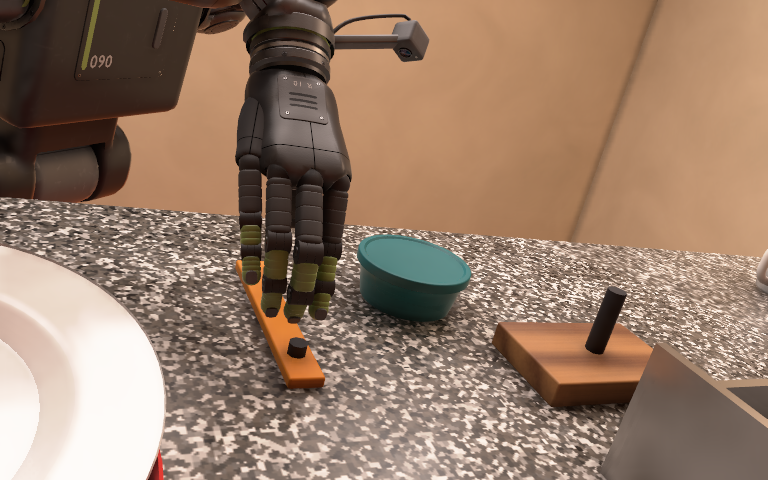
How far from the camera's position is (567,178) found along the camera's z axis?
3.004m

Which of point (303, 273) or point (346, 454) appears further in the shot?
point (303, 273)

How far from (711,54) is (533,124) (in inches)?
27.74

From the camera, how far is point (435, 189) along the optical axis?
276.5 cm

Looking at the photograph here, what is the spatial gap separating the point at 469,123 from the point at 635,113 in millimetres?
749

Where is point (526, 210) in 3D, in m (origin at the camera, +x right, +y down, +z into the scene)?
(0.635, -0.131, 2.993)

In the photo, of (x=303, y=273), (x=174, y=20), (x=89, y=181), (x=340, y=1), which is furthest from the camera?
(x=340, y=1)

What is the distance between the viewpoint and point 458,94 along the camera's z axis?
262.1 cm

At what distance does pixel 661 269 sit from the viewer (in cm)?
89.1

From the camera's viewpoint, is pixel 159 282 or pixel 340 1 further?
pixel 340 1

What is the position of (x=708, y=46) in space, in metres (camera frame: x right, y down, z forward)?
(1.233, -0.735, 2.552)

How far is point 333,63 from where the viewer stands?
2.382 m

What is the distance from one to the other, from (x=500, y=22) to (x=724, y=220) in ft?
3.622

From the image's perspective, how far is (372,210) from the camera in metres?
2.694

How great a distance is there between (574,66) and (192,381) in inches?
103.72

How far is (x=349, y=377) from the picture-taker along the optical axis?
18.81 inches

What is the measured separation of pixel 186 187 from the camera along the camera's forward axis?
7.775 feet

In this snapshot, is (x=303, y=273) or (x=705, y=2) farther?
(x=705, y=2)

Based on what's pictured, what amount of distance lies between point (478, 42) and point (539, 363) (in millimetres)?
2223

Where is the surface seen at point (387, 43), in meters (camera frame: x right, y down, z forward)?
(0.003, -0.157, 0.536)

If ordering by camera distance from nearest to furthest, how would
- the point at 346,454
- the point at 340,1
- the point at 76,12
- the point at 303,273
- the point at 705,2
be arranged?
the point at 346,454, the point at 303,273, the point at 76,12, the point at 340,1, the point at 705,2

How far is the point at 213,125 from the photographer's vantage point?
2.314 metres

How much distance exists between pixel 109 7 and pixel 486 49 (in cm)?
198.7
